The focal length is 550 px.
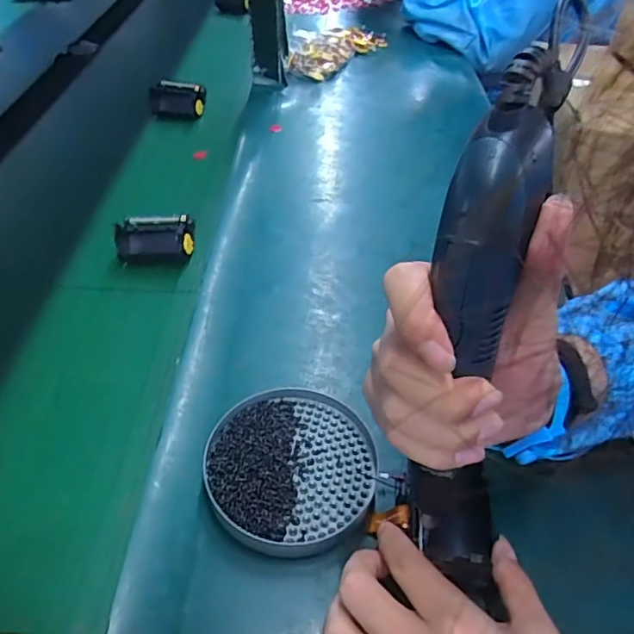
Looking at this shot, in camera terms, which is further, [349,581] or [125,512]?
[125,512]

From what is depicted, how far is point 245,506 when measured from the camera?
0.340 m

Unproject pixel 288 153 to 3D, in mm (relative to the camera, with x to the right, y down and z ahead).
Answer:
(-37, -207, 690)

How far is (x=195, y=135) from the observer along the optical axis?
745 mm

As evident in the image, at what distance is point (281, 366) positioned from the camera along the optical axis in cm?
44.3

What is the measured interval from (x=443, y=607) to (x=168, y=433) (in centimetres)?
22.1

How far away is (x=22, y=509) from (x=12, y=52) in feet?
3.321

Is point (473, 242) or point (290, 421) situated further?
point (290, 421)

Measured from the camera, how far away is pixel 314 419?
0.397 metres

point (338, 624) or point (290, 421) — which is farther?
point (290, 421)

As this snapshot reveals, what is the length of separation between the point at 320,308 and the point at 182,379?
0.139 metres

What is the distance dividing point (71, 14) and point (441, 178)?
127.1 centimetres

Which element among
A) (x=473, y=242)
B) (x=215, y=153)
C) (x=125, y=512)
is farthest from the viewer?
(x=215, y=153)

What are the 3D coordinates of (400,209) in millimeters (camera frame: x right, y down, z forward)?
(96, -123, 626)

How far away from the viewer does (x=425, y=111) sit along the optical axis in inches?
32.21

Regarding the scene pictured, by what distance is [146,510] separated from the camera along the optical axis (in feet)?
1.172

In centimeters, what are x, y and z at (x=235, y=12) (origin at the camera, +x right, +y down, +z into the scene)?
(-16.7, -62.3, 111.5)

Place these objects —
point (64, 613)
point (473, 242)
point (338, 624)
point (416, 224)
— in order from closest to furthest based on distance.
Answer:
point (473, 242) < point (338, 624) < point (64, 613) < point (416, 224)

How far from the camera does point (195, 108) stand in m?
0.769

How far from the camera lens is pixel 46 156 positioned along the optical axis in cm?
70.2

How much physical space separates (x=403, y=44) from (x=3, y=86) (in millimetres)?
726

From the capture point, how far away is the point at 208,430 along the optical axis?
1.288 feet
